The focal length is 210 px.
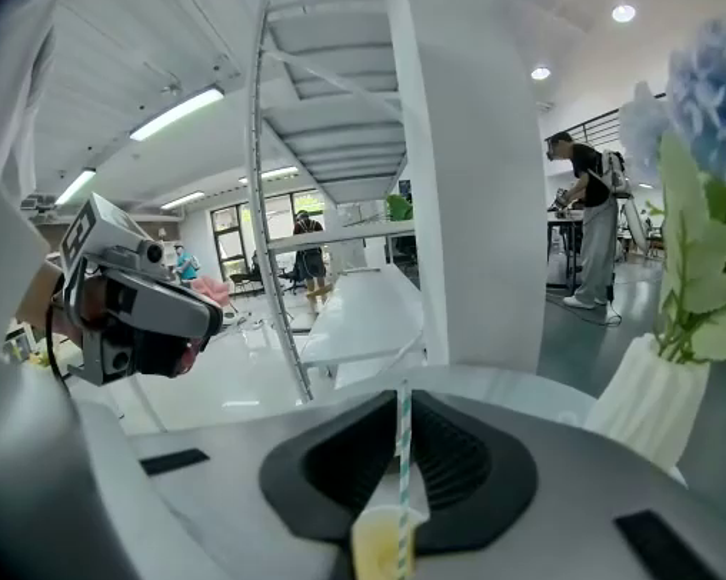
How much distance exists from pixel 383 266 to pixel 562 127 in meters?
5.97

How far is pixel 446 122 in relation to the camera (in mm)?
305

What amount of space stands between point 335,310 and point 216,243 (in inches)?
206.05

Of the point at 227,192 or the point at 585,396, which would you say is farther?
the point at 227,192

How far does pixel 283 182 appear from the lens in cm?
445.0

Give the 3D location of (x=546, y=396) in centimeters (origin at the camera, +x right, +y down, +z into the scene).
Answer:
(28.5, 17.8, 25.1)

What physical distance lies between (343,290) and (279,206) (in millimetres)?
4065

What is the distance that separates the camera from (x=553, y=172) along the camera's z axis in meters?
3.67

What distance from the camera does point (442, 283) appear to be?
1.293ft

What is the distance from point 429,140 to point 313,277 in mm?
3665

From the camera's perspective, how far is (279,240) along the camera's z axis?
0.61 m

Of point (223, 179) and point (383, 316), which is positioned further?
point (223, 179)

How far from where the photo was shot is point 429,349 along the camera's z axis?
581 millimetres

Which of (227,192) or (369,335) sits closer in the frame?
(369,335)

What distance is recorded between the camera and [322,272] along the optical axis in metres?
3.74

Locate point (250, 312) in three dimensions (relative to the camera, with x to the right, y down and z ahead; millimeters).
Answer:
(-2197, 436, 4113)

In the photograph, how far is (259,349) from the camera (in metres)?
2.67
